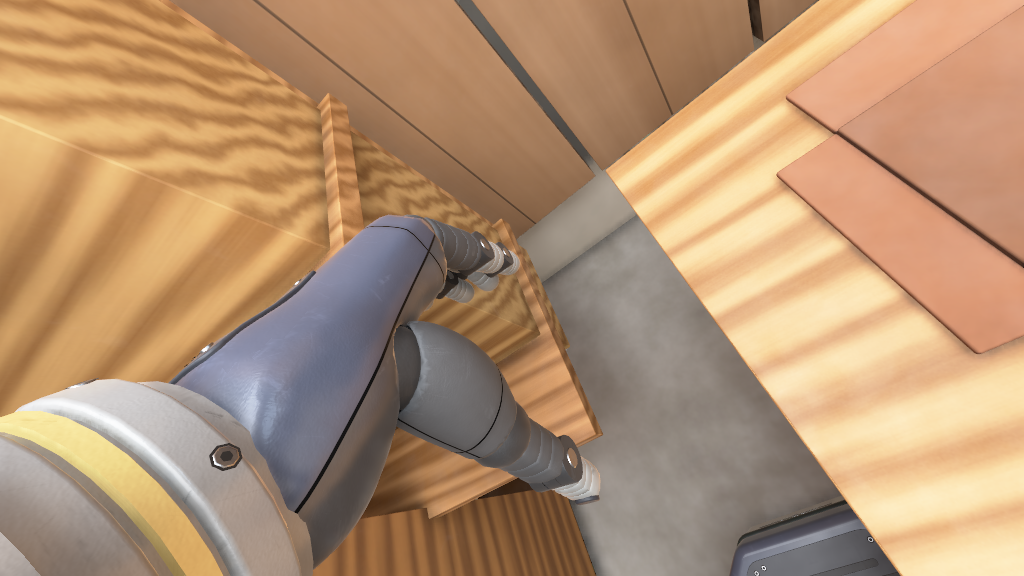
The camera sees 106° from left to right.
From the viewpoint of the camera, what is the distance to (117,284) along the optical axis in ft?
1.12

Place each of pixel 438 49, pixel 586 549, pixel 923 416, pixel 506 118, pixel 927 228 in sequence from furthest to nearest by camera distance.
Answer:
pixel 586 549 > pixel 506 118 > pixel 438 49 > pixel 927 228 > pixel 923 416

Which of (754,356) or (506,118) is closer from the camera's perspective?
(754,356)

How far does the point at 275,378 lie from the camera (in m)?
0.07

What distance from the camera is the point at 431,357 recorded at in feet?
0.32

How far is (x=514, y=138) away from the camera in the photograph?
2.724ft

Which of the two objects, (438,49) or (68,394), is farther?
(438,49)

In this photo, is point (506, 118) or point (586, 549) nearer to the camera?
point (506, 118)

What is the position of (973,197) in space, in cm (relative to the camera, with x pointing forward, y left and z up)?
(25.3, -30.2, 5.9)

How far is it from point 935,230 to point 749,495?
858 millimetres

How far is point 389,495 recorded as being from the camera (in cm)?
78.5

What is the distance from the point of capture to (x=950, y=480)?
229mm

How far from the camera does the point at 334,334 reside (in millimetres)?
81

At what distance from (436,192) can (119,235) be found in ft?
1.45

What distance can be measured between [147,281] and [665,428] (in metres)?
1.08

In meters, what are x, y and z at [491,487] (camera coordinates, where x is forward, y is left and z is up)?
(0.654, 0.035, -0.338)

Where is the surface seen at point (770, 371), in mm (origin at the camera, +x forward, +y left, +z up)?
(297, -199, -64)

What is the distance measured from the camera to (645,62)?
787mm

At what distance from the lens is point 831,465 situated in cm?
26.1

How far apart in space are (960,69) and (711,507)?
0.96 m

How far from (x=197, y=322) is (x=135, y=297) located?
5.9 cm

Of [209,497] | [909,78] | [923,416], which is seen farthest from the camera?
[909,78]

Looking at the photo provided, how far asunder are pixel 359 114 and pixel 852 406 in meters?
0.77
